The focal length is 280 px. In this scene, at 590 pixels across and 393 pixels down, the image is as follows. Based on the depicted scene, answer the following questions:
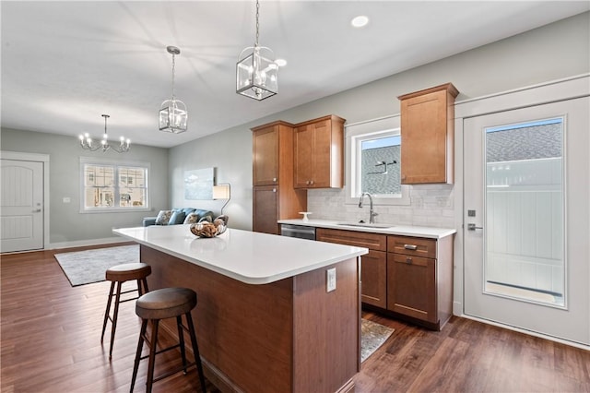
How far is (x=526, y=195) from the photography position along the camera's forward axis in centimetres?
261

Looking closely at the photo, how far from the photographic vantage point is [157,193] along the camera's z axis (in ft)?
27.5

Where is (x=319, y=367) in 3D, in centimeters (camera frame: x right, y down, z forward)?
(14, 96, 156)

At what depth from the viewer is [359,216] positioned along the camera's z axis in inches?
151

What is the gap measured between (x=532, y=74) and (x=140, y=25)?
3.61 metres

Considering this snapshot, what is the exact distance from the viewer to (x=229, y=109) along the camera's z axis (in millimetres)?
4926

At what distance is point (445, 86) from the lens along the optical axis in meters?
2.77

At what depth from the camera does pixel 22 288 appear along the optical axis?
150 inches

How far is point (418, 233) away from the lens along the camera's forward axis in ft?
8.59

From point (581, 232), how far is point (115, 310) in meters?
3.93

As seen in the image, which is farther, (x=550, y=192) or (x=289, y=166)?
(x=289, y=166)

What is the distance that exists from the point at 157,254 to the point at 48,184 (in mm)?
5911

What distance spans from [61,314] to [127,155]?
575cm

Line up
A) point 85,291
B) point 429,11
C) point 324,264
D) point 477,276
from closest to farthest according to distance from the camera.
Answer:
point 324,264 < point 429,11 < point 477,276 < point 85,291

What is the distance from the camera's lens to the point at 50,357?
220 centimetres

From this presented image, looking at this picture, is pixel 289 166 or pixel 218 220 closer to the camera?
pixel 218 220

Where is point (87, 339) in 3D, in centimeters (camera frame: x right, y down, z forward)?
(-185, 127, 247)

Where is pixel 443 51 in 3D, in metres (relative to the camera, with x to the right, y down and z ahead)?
(1.58, -1.54, 2.94)

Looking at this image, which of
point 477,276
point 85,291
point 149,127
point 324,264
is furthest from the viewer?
point 149,127

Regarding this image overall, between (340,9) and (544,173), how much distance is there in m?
2.33

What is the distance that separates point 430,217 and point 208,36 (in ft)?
9.89

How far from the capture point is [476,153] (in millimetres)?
2852

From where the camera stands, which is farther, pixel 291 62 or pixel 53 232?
pixel 53 232
